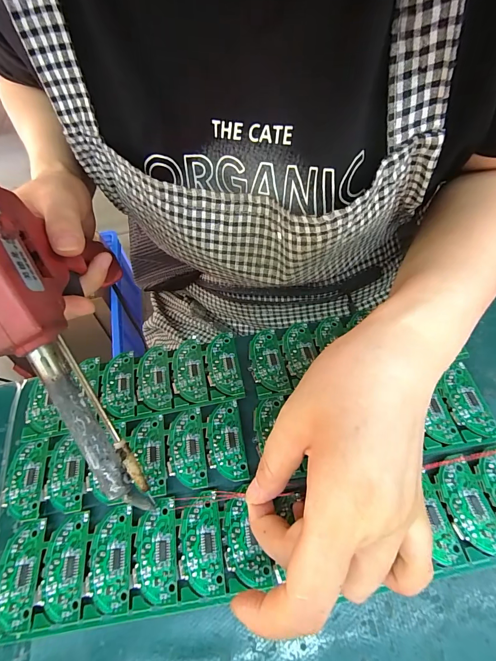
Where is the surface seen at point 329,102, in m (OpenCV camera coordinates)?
(0.040, -0.112, 0.155)

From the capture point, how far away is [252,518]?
0.551 feet

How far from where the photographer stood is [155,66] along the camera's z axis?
169mm

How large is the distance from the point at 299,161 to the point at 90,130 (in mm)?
130

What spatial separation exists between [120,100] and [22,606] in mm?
275

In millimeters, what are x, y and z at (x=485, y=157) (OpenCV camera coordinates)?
(151, -110, 205)

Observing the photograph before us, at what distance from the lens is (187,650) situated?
0.163 m

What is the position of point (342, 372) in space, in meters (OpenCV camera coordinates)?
(0.042, 0.018, 0.146)

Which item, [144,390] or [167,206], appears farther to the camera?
[144,390]

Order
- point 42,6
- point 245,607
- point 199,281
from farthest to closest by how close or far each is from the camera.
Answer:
point 199,281 > point 42,6 > point 245,607

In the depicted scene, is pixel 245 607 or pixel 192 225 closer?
pixel 245 607

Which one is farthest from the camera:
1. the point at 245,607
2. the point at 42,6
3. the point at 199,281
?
the point at 199,281

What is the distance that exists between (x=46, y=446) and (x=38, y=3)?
24.1cm

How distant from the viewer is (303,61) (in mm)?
153

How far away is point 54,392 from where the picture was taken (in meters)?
0.151

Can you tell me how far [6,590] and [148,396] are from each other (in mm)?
117

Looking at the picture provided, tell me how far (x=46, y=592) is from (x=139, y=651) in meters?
0.056

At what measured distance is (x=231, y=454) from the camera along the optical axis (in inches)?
7.74

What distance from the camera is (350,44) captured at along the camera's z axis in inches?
5.41

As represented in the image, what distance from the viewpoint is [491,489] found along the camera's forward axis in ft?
0.604

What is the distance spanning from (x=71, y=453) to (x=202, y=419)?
3.26 inches

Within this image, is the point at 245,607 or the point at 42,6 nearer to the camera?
the point at 245,607

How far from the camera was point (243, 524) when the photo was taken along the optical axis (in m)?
0.180
